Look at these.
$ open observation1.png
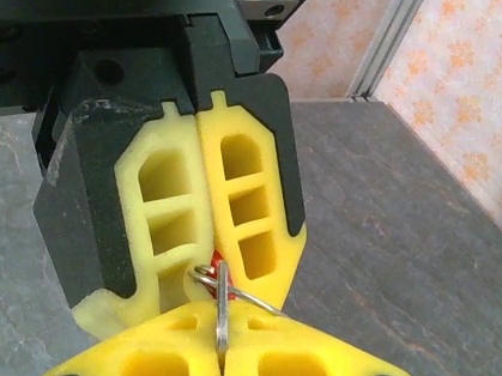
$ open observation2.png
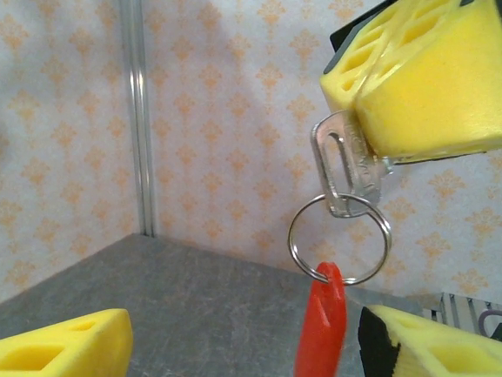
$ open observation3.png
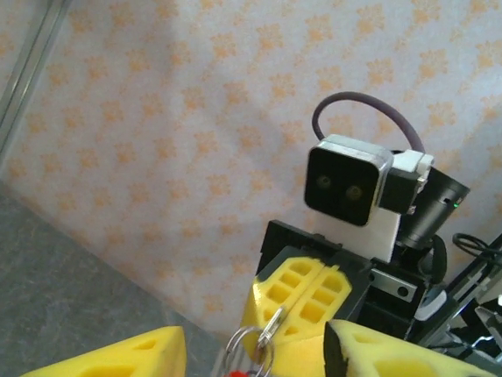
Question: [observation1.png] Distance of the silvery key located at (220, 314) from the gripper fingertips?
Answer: 1.7 cm

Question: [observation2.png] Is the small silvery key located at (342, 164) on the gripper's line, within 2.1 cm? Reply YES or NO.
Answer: NO

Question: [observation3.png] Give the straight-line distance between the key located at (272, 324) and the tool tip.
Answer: 6.0 cm

